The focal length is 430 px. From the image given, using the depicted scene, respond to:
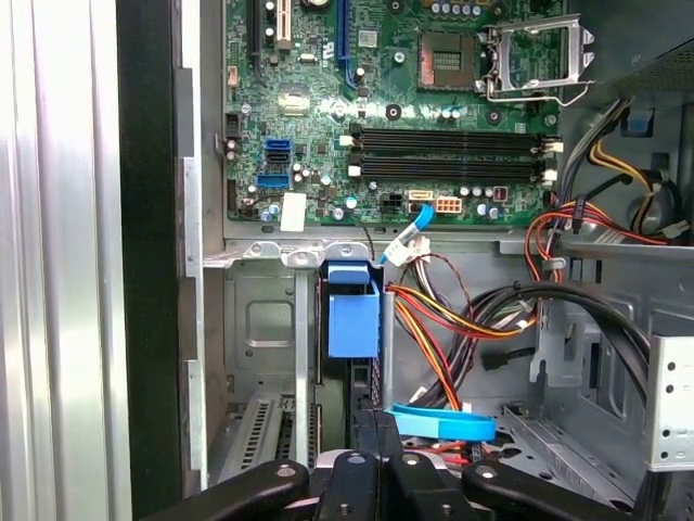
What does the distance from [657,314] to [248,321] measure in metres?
0.26

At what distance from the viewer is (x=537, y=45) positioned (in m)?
0.31

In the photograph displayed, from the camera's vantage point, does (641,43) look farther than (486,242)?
No

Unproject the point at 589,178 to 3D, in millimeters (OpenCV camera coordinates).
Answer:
(190, -69, 334)

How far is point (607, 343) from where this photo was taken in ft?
1.07

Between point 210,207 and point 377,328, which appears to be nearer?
point 377,328

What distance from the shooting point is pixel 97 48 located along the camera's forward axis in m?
0.31

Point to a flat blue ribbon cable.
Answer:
(439, 421)

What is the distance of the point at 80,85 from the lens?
1.017 ft

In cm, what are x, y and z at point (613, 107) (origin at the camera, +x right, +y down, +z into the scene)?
(19.4, -11.5, 30.9)

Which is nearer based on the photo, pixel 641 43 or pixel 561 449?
pixel 641 43

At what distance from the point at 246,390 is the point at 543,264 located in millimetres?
242

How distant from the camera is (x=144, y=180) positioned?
15.1cm

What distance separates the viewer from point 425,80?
0.31 meters

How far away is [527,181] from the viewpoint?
0.32m

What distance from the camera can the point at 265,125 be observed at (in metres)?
0.30

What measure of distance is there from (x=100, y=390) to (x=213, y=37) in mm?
272

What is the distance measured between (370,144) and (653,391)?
0.22m
